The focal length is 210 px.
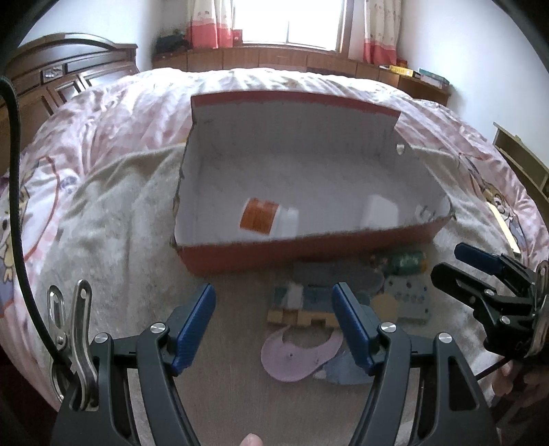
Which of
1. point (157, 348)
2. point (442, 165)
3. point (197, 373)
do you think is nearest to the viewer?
point (157, 348)

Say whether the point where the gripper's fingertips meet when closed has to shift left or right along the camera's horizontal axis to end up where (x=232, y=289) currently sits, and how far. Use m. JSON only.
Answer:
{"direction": "left", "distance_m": 0.035}

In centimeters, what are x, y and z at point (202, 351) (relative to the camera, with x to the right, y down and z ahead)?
(-5.5, 9.0, 13.3)

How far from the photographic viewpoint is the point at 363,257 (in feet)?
0.609

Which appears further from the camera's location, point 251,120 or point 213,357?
point 251,120

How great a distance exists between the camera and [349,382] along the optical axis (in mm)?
120

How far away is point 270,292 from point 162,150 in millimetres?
253

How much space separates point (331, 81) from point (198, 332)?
677 millimetres

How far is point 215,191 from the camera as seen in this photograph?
0.222 m

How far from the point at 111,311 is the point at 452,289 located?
0.861ft

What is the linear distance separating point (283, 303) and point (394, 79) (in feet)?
8.679

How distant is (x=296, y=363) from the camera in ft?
0.434

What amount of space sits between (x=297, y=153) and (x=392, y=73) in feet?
8.220

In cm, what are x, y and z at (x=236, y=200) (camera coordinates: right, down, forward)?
(-4.0, -3.2, 21.7)

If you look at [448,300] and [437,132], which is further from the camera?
[437,132]

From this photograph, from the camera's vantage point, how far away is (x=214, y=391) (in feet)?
0.382

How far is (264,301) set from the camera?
16.2 centimetres

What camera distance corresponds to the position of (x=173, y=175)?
0.237 metres

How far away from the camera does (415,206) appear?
0.779 feet

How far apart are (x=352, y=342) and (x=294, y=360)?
0.076 meters

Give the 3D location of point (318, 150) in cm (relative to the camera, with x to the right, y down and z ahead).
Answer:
(6.1, -11.3, 27.8)

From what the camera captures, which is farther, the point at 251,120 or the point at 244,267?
the point at 251,120

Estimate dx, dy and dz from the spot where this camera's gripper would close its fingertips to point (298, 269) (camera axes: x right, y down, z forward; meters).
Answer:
(0.019, -0.004, 0.036)

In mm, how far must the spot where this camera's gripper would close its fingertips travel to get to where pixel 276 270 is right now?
46

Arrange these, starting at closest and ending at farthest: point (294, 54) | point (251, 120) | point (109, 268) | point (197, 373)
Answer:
point (197, 373)
point (109, 268)
point (251, 120)
point (294, 54)

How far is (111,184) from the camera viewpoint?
224 millimetres

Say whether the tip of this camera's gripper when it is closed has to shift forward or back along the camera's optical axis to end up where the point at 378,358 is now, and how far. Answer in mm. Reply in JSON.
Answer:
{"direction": "back", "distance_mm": 71}
